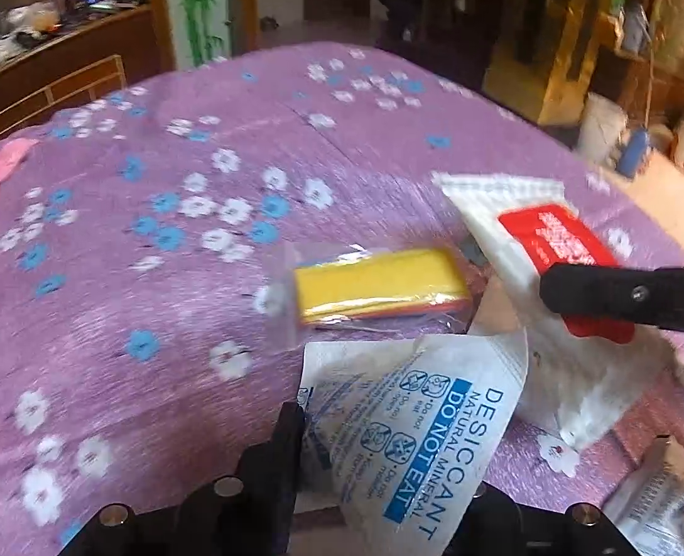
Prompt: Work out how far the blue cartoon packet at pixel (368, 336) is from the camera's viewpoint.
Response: blue cartoon packet not visible

Prompt: Can you tell how far the white desiccant packet at pixel (416, 433) is from the camera?
Response: approximately 7.7 centimetres

Prompt: Which has more distance from the camera: point (16, 262) or point (445, 516)?
Response: point (16, 262)

